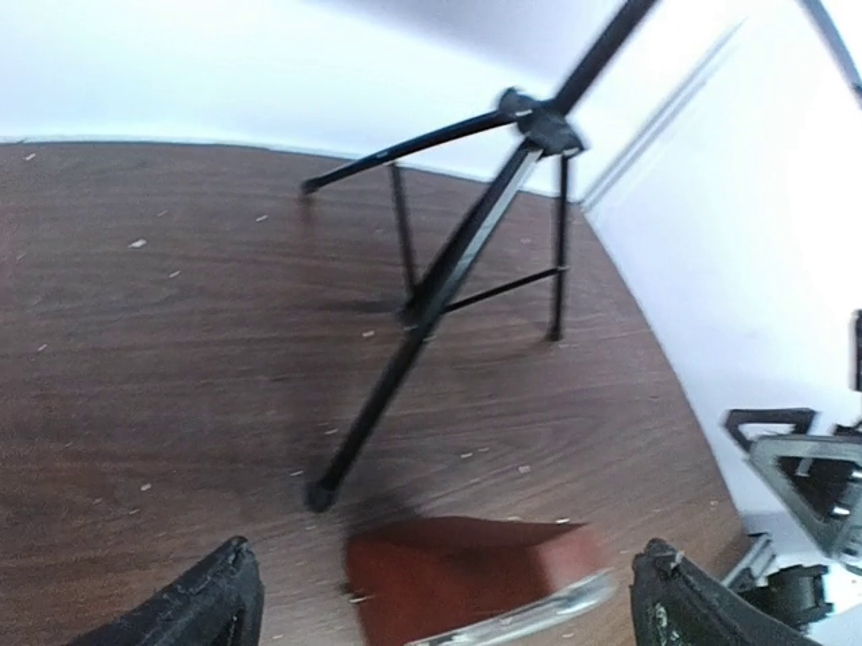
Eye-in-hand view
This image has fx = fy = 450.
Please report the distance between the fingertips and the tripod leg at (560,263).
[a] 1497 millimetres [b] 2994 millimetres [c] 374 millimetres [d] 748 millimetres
[c]
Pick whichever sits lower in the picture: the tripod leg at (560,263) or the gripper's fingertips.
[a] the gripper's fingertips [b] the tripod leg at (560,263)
[a]
